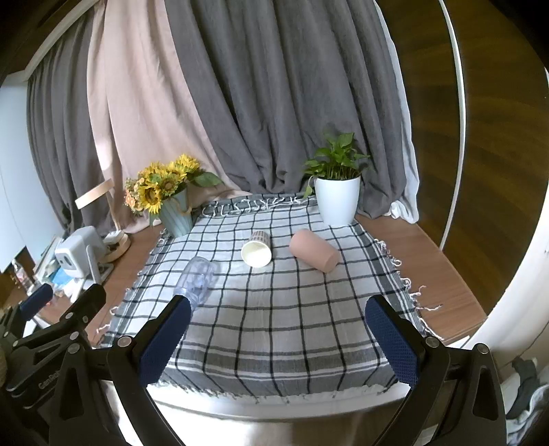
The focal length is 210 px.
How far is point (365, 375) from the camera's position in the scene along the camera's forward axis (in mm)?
272

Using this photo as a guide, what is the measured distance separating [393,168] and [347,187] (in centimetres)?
17.0

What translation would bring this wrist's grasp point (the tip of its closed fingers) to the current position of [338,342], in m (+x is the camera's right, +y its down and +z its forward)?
(0.102, 0.146, 0.187)

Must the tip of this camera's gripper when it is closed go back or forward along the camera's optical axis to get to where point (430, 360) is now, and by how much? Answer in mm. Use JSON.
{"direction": "back", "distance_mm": 78}

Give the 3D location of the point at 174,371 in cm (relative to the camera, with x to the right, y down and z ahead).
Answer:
(-19.6, 25.9, 30.5)

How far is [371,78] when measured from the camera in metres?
0.426

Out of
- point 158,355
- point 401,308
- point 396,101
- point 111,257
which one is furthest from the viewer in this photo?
point 111,257

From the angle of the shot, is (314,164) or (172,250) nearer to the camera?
(314,164)

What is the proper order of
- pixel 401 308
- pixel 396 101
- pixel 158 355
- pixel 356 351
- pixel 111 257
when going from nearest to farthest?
pixel 158 355
pixel 356 351
pixel 401 308
pixel 396 101
pixel 111 257

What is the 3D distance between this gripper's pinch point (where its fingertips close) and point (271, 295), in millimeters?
318

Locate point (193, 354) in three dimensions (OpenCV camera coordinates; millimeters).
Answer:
(-156, 221, 323)

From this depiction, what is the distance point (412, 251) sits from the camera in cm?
47.9

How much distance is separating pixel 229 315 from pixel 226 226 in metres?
0.380

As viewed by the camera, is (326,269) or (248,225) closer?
(326,269)

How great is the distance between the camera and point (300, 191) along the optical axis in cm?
76.7

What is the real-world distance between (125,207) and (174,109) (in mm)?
513

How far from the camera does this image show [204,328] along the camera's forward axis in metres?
0.375

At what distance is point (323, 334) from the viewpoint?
0.335m

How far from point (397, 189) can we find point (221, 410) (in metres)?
0.744

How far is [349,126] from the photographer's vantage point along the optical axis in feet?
1.801

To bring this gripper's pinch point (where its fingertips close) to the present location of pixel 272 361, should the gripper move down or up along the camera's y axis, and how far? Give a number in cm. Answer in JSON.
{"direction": "down", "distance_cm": 17.3}

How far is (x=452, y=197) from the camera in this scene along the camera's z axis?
1.266ft

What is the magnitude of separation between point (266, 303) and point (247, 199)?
0.463 m

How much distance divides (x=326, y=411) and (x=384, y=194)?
59.8 centimetres

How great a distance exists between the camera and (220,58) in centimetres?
46.9

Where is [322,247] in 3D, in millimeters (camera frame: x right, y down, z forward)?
(99, 27, 457)
